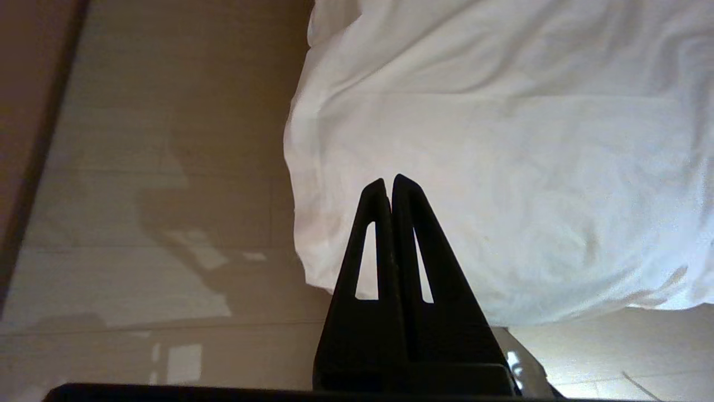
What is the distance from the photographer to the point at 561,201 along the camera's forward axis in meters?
0.478

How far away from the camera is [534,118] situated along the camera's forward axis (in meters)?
0.475

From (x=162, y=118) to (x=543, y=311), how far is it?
995 millimetres

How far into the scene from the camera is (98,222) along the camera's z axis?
0.850 metres

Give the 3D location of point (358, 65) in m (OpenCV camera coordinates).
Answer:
(0.002, -0.172, 0.442)

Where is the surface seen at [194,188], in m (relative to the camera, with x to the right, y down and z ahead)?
(-0.415, -0.046, 0.925)

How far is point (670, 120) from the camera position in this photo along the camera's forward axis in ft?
1.704

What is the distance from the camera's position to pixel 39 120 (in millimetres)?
851

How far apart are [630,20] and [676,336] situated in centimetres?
109.0

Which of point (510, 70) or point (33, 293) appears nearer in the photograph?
point (510, 70)

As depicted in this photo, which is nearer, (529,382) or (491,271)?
(491,271)

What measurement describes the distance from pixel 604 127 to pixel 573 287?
0.789 feet

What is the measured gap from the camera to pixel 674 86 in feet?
1.790

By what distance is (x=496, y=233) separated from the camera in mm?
476

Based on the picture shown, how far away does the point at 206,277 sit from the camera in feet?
2.852

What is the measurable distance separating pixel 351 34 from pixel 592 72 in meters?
0.343

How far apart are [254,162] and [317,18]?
540 mm

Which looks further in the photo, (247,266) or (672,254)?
(247,266)

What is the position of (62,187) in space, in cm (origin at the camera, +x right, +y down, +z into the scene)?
(-70.0, -4.5, 85.5)

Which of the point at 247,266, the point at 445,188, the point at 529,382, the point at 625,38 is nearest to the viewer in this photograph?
the point at 445,188

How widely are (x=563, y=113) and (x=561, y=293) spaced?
27.7 centimetres

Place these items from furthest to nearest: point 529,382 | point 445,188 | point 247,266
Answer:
point 247,266 → point 529,382 → point 445,188

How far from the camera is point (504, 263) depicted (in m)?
0.504
